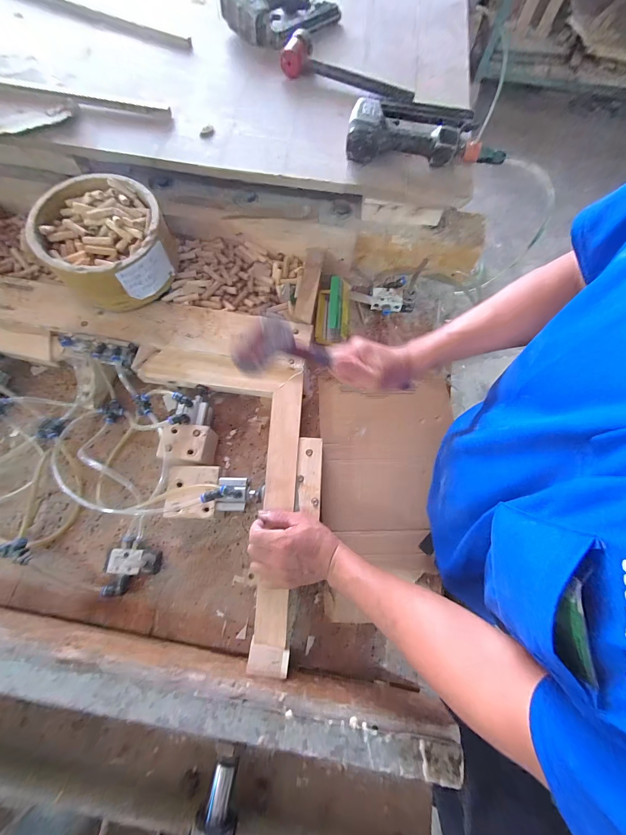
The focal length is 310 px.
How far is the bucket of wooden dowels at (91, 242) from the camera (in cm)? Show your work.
Opposite edges: (26, 242), (174, 242)
Physical span: about 28.4 cm
Apparent span = 174 - 26 = 148 px
Depth = focal length * physical span / apparent span = 310 * 28.4 / 148 = 59.5 cm
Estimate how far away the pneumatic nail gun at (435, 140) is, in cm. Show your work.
Opposite edges: (345, 148), (506, 154)
Physical span: about 30.5 cm
Apparent span = sqrt((506 - 345)^2 + (154 - 148)^2) = 161 px
Depth = focal length * physical span / apparent span = 310 * 30.5 / 161 = 58.7 cm
